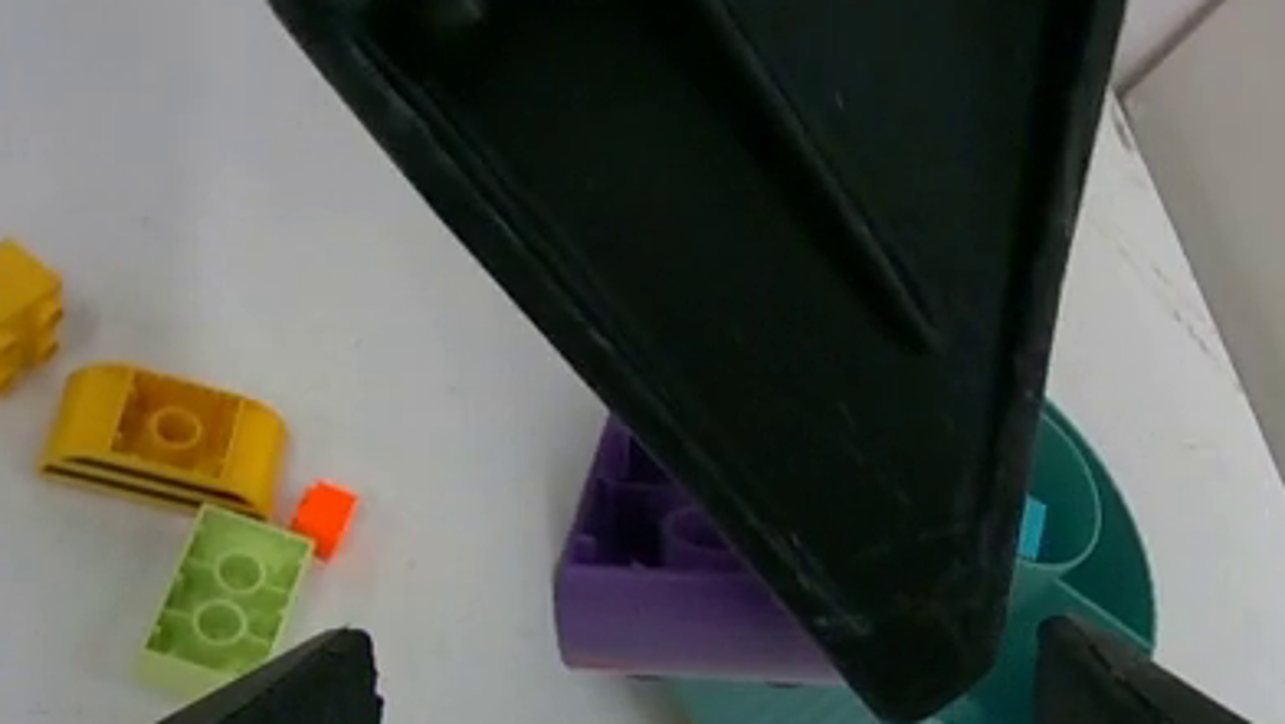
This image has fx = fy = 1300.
Starting above the yellow rectangular plastic brick at x=136, y=430, does the gripper need to move right in the image to reach the purple lego at x=653, y=594?
Answer: Yes.
Someone told to hand over the left one of the yellow rectangular plastic brick at x=136, y=430 and the purple lego at x=653, y=594, as seen in this photo, gives the yellow rectangular plastic brick at x=136, y=430. Was that wrong?
Answer: No.
Measuring in pixels up from the bottom edge of the photo, is the purple lego at x=653, y=594 at a lesser height than the yellow rectangular plastic brick at x=136, y=430?
Answer: Yes.
In a Cartesian frame with y pointing up over the image, would subtracting the y of the yellow rectangular plastic brick at x=136, y=430 from the y of the purple lego at x=653, y=594 give a negative or positive number?
Answer: Negative.
